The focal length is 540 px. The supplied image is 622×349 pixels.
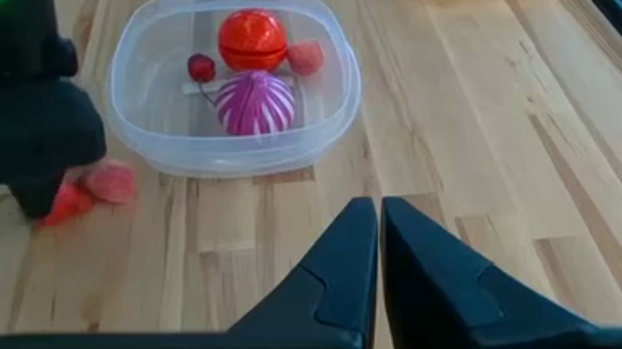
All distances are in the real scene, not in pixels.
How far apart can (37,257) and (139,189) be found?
7.2 cm

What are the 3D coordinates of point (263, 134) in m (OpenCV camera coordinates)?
(-0.033, -0.029, 0.379)

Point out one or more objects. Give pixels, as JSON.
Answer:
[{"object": "clear tub", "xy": [147, 117]}]

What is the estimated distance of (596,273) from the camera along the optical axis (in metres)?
0.344

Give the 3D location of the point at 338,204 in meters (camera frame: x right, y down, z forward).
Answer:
(0.019, 0.020, 0.369)

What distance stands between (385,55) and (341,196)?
163mm

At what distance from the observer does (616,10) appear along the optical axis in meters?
0.518

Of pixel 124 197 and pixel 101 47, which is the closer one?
pixel 124 197

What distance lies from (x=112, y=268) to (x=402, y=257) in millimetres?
283

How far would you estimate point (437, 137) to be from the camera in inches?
16.20

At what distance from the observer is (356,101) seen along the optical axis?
41.3 cm

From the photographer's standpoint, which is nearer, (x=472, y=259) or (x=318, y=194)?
(x=472, y=259)

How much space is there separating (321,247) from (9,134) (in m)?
0.206

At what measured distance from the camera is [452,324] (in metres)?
0.063

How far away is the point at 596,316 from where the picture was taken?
325mm

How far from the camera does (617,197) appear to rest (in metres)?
0.382

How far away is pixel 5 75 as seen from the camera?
24.5 cm

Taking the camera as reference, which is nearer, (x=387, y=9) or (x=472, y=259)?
(x=472, y=259)
